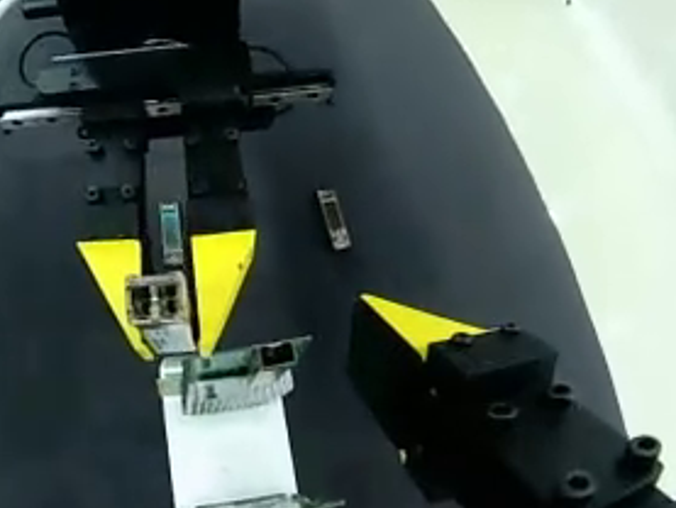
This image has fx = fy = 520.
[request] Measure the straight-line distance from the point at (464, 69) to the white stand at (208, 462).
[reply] 46.0 cm
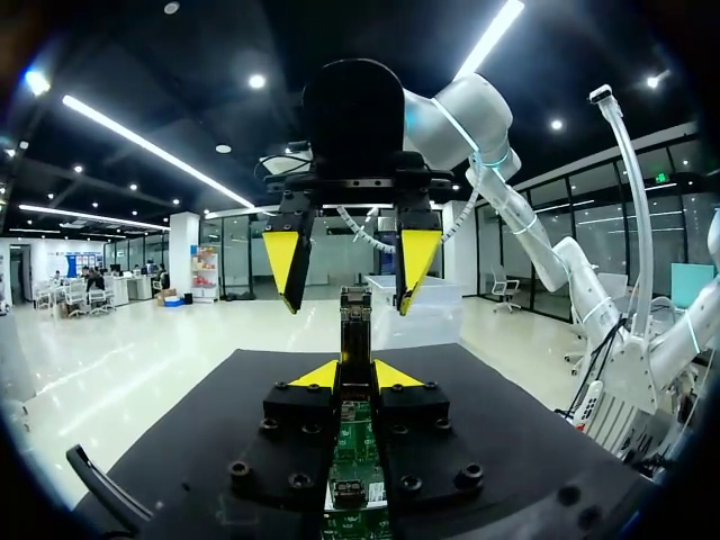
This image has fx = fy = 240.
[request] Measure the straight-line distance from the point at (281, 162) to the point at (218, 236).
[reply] 335.4 cm
